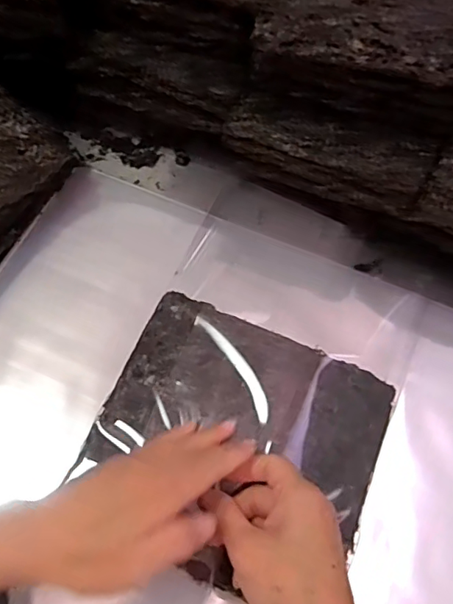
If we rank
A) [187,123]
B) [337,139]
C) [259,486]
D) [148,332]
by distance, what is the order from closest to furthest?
[259,486] < [148,332] < [337,139] < [187,123]

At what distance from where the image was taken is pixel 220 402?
0.390 metres

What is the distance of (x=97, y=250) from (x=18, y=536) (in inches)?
12.44

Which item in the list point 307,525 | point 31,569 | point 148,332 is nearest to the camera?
point 31,569

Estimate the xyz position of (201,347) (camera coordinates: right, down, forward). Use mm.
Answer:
(-22, 36, 407)

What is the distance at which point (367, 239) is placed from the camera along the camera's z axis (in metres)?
0.548

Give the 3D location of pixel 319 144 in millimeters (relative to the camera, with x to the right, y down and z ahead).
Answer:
(80, -141, 478)

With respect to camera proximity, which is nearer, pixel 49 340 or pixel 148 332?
pixel 148 332

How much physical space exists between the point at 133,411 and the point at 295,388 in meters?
0.123

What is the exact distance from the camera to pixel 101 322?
0.514 metres

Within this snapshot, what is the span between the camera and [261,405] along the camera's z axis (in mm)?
390

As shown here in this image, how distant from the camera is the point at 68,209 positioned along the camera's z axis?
541 mm

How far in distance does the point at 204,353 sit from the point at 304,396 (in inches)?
3.19

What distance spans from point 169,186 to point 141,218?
2.04 inches

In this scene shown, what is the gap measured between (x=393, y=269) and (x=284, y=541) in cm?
33.9

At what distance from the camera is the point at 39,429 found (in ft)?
1.570

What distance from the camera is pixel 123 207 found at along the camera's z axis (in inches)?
21.86

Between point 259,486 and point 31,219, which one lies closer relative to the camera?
point 259,486

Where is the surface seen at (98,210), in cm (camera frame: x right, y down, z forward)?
(-14.0, -9.9, 54.8)

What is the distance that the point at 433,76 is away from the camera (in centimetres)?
41.5

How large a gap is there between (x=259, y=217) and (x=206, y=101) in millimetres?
131

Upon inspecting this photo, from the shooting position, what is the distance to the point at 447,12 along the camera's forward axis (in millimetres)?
431

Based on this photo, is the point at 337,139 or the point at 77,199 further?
the point at 77,199
